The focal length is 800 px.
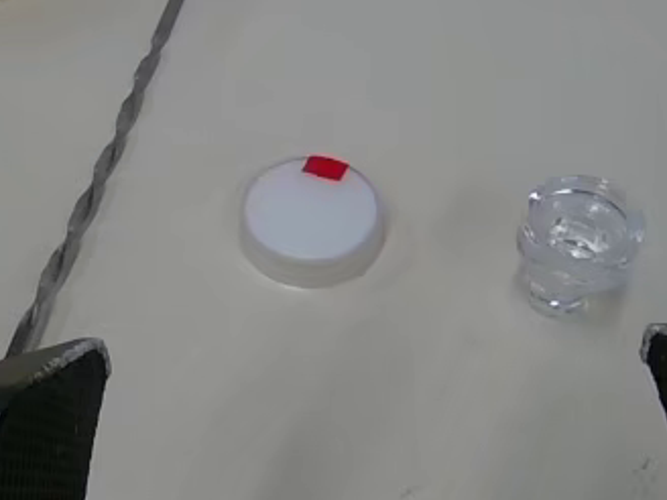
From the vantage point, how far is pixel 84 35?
27.4 centimetres

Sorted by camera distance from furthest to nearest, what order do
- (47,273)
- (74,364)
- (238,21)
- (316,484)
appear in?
(238,21) → (47,273) → (316,484) → (74,364)

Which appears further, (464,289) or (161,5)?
(161,5)

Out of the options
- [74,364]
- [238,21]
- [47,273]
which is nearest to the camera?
[74,364]

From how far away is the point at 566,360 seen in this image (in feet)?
0.63

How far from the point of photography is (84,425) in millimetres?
94

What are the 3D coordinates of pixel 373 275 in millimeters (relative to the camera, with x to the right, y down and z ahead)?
(10, 7, 208)

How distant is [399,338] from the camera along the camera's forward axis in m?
0.20

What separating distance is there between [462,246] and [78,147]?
115mm

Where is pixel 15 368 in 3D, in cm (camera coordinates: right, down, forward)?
(-3.2, 1.2, 7.9)

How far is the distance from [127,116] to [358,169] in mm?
74

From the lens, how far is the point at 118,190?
224mm

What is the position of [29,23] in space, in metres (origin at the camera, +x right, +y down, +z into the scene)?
(-0.106, -0.079, 0.278)

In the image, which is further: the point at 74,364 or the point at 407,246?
the point at 407,246

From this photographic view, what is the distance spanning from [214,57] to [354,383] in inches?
5.12

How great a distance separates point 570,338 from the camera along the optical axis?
0.20 metres

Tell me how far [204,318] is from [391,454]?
5.7cm

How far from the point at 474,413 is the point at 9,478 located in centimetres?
13.1

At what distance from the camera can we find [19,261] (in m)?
0.21

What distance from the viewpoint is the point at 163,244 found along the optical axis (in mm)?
212

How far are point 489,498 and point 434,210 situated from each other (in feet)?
0.28

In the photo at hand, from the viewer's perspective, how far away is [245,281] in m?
0.20

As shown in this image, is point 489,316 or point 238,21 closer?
point 489,316
